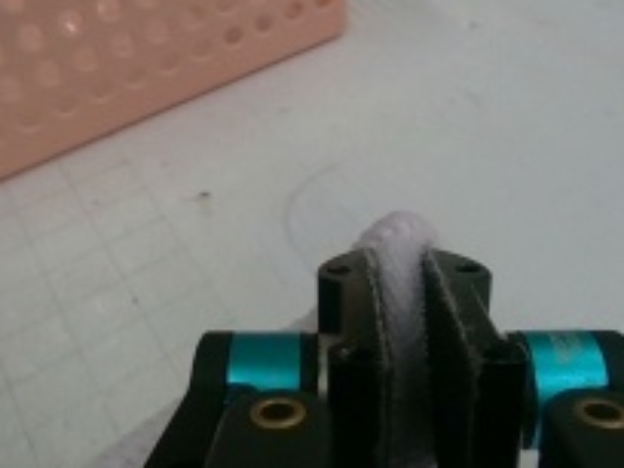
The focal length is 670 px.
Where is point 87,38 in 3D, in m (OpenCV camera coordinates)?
(-0.084, -0.073, 0.258)

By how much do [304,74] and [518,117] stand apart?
9.7 centimetres

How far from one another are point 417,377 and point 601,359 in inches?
1.27

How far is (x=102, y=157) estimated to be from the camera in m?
0.282

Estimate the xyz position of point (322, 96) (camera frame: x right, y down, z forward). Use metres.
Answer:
(0.005, -0.059, 0.294)

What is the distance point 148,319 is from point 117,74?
4.25 inches

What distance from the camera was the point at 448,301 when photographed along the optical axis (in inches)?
3.65

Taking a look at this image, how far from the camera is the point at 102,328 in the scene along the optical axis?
8.77 inches

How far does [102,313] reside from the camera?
0.227 meters

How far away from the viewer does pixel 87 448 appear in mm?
194

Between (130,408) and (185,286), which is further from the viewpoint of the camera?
(185,286)

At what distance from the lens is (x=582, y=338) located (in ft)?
0.269

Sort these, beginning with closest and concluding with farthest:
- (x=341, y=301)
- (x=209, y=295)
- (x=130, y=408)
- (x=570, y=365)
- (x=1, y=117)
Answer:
(x=570, y=365) → (x=341, y=301) → (x=130, y=408) → (x=209, y=295) → (x=1, y=117)

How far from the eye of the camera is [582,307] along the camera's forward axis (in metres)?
0.207

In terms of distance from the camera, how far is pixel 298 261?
23.3 centimetres

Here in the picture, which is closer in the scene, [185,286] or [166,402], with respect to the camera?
[166,402]

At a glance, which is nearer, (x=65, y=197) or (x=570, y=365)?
(x=570, y=365)

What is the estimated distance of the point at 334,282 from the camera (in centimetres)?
10.4

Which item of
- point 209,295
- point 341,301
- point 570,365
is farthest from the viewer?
point 209,295

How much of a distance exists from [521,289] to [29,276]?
0.566 feet

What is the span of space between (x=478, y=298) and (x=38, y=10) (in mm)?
211

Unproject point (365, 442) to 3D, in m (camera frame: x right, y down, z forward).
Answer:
(0.006, 0.025, 0.078)

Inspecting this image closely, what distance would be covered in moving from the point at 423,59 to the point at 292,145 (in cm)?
7.8
